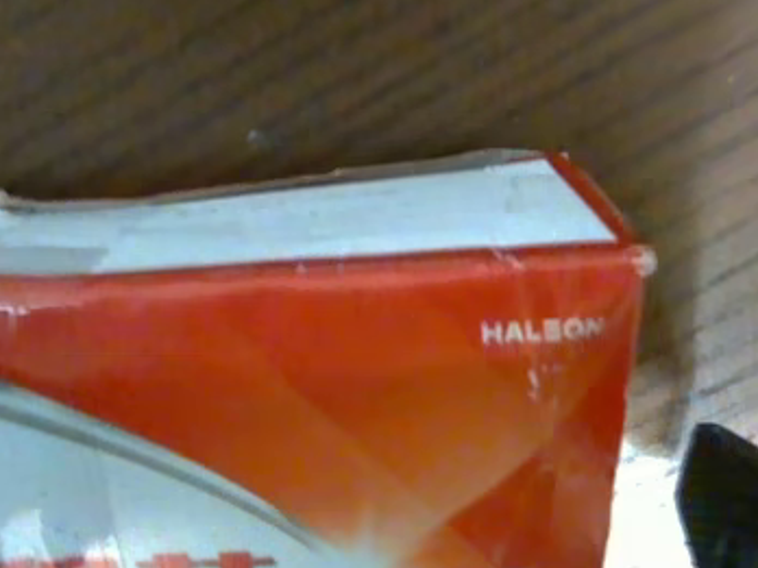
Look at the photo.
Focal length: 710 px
Where do I need to move, side to side and up and down, to be pointing at the box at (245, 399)? Round it.
left 0.01 m and up 0.04 m

How far off is the box from whoever took this picture? Round it.
roughly 0.05 m

